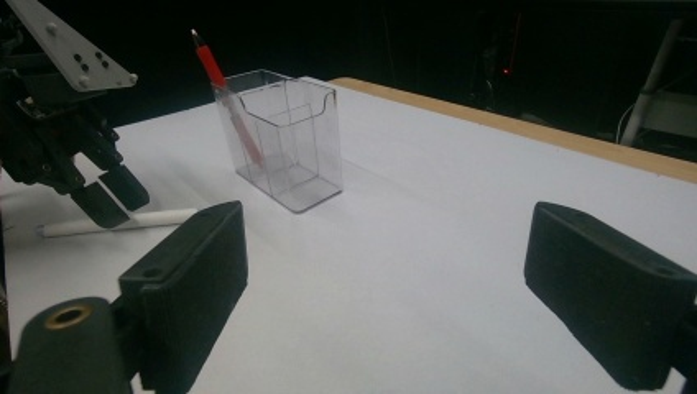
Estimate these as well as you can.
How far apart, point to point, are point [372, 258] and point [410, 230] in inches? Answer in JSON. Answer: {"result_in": 1.9}
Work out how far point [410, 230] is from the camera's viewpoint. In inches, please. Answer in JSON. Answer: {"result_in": 11.9}
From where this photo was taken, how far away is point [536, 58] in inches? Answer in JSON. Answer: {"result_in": 74.8}
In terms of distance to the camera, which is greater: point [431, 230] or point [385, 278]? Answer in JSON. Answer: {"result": "point [431, 230]"}
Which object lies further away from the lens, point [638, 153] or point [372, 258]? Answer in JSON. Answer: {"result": "point [638, 153]"}
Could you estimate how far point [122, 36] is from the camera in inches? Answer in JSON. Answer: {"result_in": 38.2}
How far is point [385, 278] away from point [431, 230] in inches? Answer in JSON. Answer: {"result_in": 2.7}
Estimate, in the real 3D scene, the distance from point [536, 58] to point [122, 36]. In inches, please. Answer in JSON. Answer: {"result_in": 74.7}
